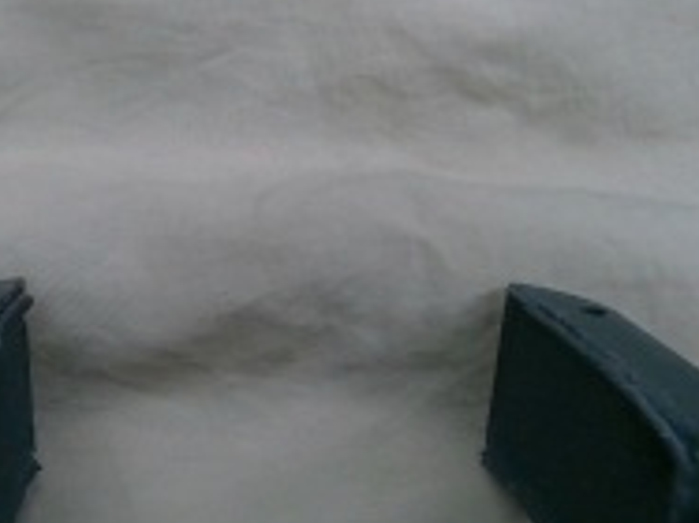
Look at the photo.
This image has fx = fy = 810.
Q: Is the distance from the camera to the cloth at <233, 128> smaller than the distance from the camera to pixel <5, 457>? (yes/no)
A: no
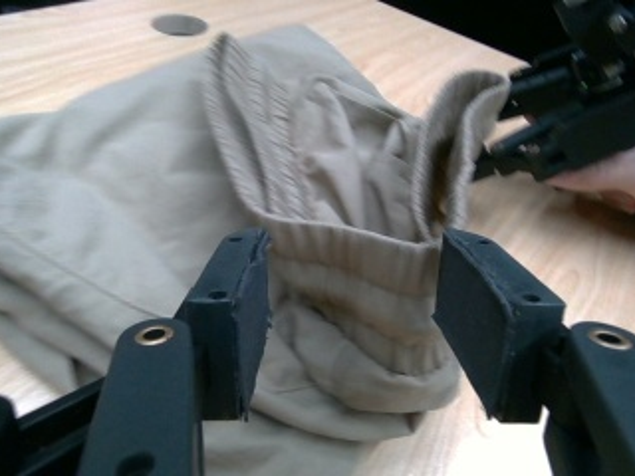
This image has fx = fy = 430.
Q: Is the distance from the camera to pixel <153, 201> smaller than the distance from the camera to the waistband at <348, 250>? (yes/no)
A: no
